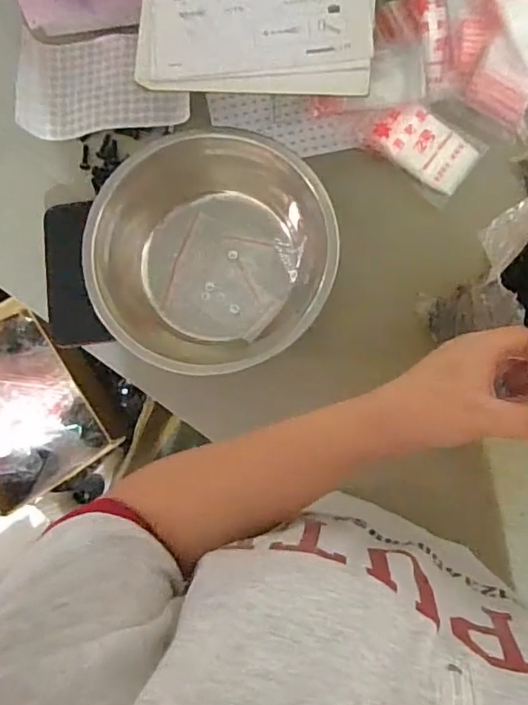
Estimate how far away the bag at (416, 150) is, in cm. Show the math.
Opposite edges: (379, 113), (464, 180)
Physical size ≈ 11.9 cm
Size in pixels = √((464 − 379)² + (180 − 113)²) = 108 px
Focal length ≈ 560 px
Distance = focal length × physical size ÷ size in pixels = 560 × 11.9 ÷ 108 = 61.7 cm
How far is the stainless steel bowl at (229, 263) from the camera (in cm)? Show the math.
Opposite edges: (82, 251), (340, 251)
Physical size ≈ 27.0 cm
Size in pixels = 340 − 82 = 258 px
Distance = focal length × physical size ÷ size in pixels = 560 × 27.0 ÷ 258 = 58.6 cm
